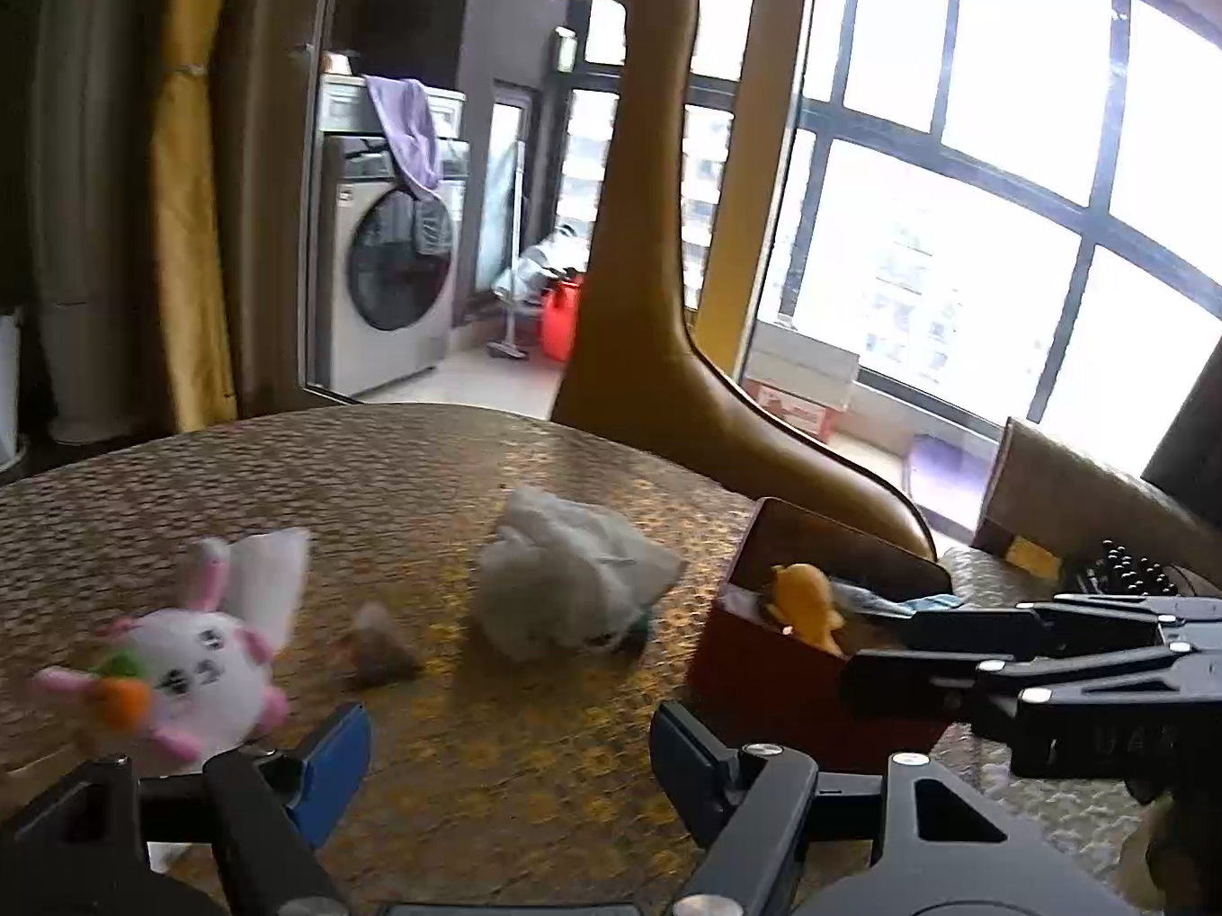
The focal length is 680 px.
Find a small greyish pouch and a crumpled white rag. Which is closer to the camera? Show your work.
Small greyish pouch: pixel (375, 649), depth: about 39.3 cm
Crumpled white rag: pixel (564, 577), depth: about 43.5 cm
Compare the depths: 39.3 < 43.5
Answer: small greyish pouch
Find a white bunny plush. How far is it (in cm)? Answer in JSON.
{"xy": [195, 676], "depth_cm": 28.6}
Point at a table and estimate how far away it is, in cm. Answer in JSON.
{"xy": [429, 487], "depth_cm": 60.2}
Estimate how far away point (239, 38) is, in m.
1.133
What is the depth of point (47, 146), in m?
1.096
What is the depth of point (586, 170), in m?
2.517
